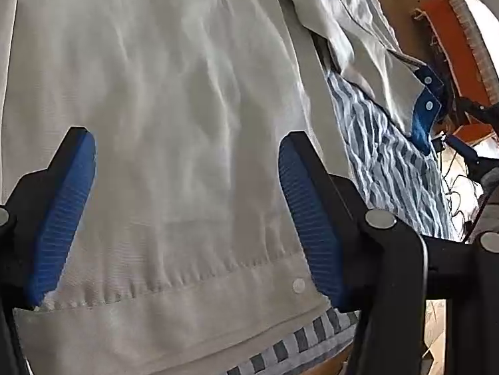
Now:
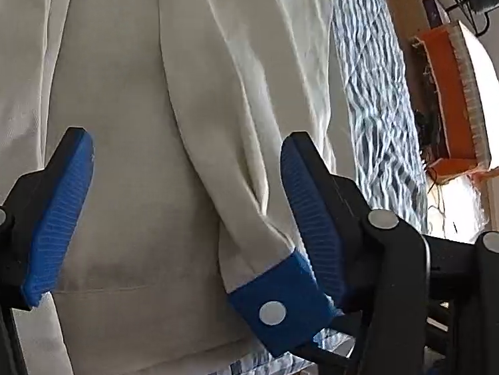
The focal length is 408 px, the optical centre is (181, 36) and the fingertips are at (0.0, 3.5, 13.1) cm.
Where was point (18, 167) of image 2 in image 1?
out of view
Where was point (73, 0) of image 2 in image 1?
[17, 38]
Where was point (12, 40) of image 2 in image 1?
out of view
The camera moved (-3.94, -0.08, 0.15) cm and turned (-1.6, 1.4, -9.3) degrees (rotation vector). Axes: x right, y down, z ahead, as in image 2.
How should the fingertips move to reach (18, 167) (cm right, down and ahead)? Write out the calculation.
Match in image 1: out of view, so can't triangulate
Depth ≈ 14.9 cm
Right of the camera ≈ -6.6 cm
Down from the camera ≈ 5.3 cm
Offset = (right, down, depth) - fingertips = (-6.6, 5.3, 14.9) - (0.0, 3.5, 13.1) = (-6.6, 1.8, 1.8) cm
Is that point where the fingertips would close? no
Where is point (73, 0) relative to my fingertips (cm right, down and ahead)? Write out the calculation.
Match in image 1: (17, 38)
Lens distortion: too large to triangulate
Depth ≈ 22.2 cm
Right of the camera ≈ -6.1 cm
Down from the camera ≈ -2.0 cm
Offset = (right, down, depth) - fingertips = (-6.1, -2.0, 22.2) - (0.0, 3.5, 13.1) = (-6.1, -5.5, 9.1) cm
Is that point where the fingertips would close? no
